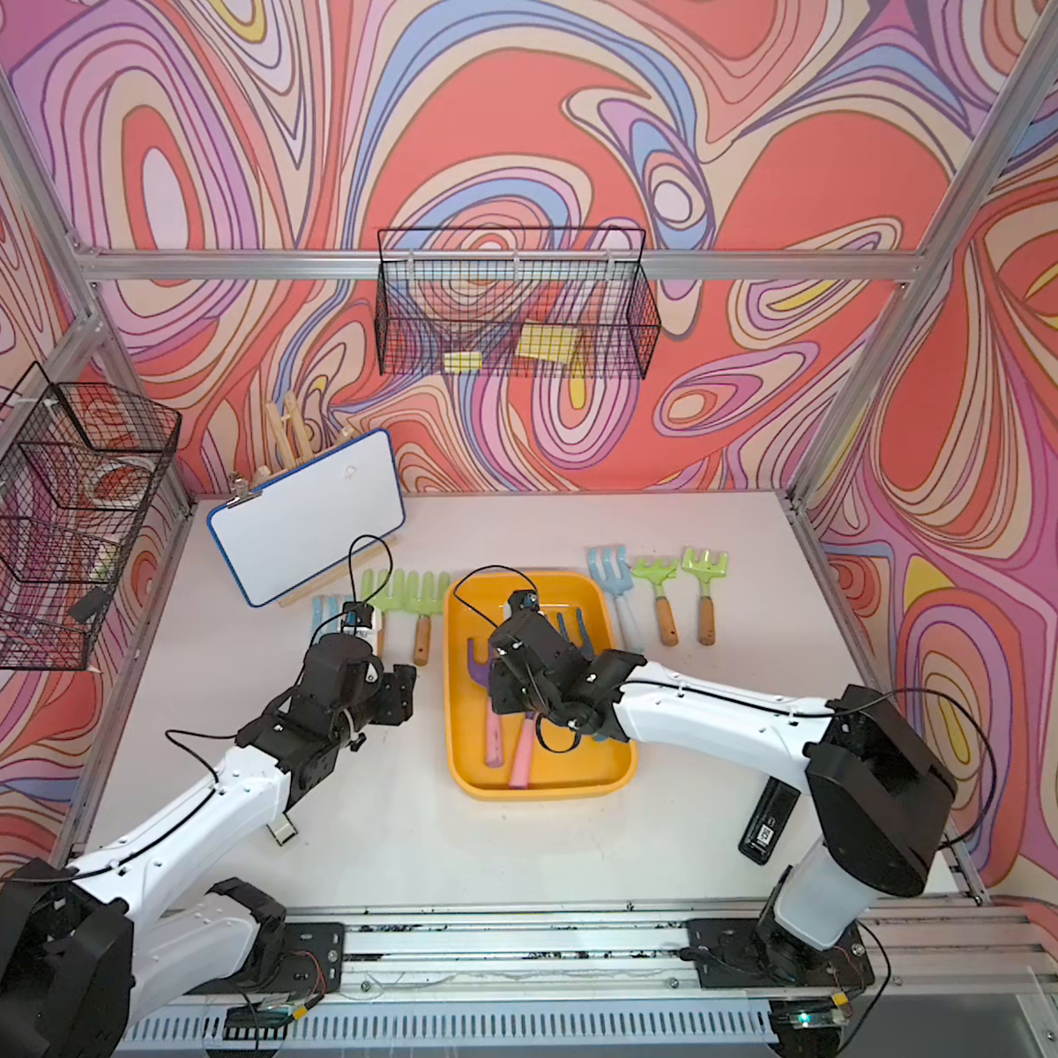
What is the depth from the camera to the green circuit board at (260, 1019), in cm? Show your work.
True size ≈ 8.7 cm
Edges: (224, 1026), (296, 1012)
Apparent size = √((296 - 224)² + (1026 - 1012)²) = 73 px
Focal length ≈ 650 px
Depth = focal length · true size / apparent size = 650 · 8.7 / 73 = 77.5 cm
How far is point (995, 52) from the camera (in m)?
0.74
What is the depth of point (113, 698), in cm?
101.8
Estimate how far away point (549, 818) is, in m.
0.85
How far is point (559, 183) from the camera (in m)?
0.86
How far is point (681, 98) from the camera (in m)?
0.79
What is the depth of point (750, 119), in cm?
80.2
